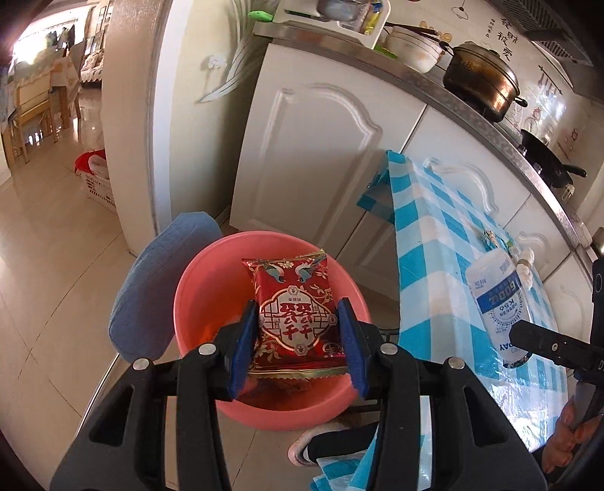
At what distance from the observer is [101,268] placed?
642mm

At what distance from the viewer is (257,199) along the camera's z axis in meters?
0.718

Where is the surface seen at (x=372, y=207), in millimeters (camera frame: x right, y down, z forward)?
(204, -108, 607)

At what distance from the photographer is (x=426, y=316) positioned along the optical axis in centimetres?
19.6

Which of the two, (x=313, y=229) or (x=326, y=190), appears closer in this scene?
(x=326, y=190)

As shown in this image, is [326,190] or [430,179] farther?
[326,190]

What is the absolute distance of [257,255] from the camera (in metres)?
0.298

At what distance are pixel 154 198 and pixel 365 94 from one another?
0.531 m

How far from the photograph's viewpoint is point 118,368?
480 millimetres

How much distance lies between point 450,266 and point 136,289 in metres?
0.370

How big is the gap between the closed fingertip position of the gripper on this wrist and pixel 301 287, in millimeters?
16

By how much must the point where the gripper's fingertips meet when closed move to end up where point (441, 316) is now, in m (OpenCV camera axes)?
(0.135, 0.031, 0.051)

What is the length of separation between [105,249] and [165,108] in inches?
27.70

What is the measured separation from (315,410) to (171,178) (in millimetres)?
576

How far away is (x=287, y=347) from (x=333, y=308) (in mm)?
32

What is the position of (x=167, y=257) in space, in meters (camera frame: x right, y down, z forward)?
(-0.167, 0.013, 0.261)

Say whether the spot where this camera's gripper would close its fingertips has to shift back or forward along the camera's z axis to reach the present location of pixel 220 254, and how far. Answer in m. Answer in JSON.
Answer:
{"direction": "forward", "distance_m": 0.131}

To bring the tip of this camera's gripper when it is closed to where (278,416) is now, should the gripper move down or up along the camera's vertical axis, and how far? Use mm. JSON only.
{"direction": "down", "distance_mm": 101}

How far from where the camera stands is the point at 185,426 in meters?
0.041

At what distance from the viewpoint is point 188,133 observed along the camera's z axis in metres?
0.477

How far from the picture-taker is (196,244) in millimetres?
310

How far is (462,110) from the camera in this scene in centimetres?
34.9

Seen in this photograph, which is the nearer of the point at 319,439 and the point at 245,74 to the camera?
the point at 319,439

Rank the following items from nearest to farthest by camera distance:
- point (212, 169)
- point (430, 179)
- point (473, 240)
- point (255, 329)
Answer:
point (255, 329)
point (473, 240)
point (430, 179)
point (212, 169)

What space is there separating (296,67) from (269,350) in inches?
22.49

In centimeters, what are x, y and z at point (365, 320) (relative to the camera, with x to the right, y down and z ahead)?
(7.6, 8.4, 24.6)

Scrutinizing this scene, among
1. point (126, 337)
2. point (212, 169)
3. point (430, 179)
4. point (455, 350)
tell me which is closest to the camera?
point (455, 350)
